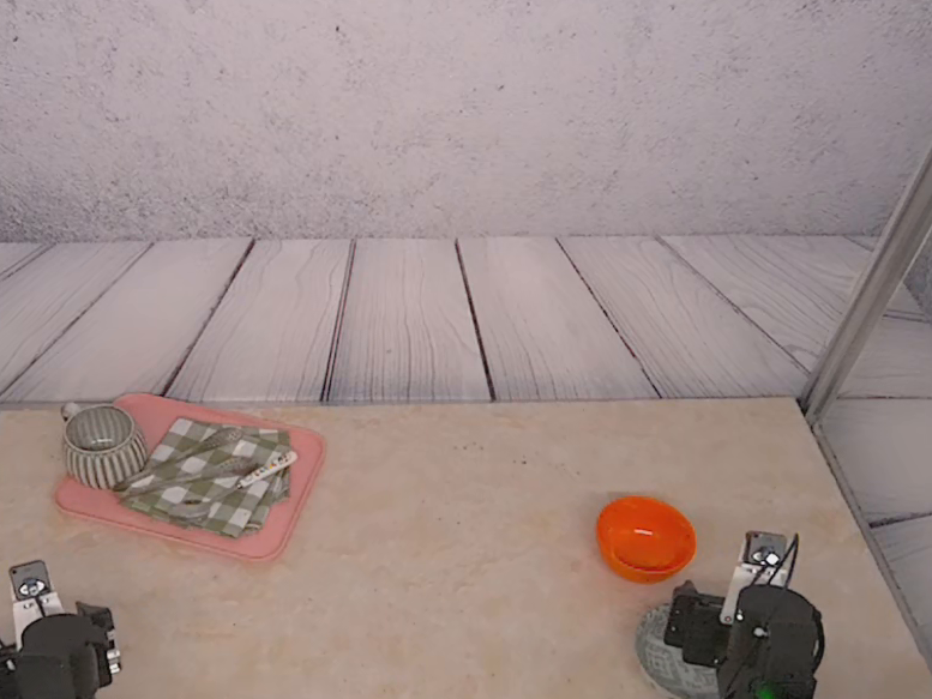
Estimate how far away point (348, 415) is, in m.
1.242
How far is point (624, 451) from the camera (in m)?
1.195
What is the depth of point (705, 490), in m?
1.145
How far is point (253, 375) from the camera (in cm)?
123.9
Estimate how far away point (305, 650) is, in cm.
100.2
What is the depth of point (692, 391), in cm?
126.5
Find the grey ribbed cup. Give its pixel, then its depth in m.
(106, 449), 1.091 m
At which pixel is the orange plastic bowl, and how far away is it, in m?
(647, 540), 1.058 m
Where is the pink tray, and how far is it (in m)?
(238, 483), 1.129 m
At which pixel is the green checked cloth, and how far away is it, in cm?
(230, 480), 113.1 cm
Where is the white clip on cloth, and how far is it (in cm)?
(280, 461), 114.4 cm
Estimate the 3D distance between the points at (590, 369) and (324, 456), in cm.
38.8
